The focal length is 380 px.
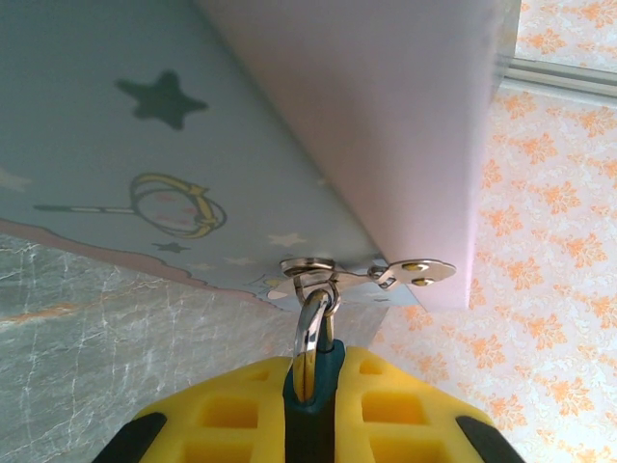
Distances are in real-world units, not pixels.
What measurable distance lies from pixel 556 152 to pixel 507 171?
0.267ft

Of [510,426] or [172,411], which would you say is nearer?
[172,411]

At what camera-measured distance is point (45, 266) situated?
139 millimetres

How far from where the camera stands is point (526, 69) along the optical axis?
677 mm

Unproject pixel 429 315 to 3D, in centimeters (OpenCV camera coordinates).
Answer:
(22.3, 14.8, 67.1)

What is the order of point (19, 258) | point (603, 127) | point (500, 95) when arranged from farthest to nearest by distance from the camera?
point (500, 95), point (603, 127), point (19, 258)

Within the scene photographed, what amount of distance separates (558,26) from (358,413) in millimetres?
734

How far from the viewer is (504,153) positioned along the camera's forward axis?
0.684m

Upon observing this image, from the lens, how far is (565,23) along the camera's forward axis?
573 millimetres

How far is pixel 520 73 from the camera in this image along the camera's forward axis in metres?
0.685

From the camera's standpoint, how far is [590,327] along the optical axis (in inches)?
22.63

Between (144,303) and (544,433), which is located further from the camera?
(544,433)

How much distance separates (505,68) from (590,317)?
430mm

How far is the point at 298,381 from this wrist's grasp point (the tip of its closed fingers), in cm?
2.2

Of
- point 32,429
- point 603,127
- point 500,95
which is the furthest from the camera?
point 500,95

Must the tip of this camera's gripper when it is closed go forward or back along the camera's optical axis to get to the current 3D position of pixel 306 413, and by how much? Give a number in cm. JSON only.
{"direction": "back", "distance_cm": 2.4}

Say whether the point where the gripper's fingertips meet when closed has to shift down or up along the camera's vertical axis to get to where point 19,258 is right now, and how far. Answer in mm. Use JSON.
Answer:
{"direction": "up", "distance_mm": 26}

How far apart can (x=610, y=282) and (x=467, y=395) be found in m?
0.283

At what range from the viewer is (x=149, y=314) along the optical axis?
0.192m

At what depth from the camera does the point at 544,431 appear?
56.9 centimetres

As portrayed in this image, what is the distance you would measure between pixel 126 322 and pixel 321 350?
0.437 ft

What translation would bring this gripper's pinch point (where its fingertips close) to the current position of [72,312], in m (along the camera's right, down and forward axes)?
(-0.097, -0.002, 0.062)

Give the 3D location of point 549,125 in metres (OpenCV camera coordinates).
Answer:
(0.433, -0.188, 0.664)

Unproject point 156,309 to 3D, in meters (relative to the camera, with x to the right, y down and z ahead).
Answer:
(-0.076, 0.039, 0.194)

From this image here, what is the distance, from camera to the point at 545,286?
611 mm

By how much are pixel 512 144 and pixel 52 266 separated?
738mm

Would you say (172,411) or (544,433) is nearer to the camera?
(172,411)
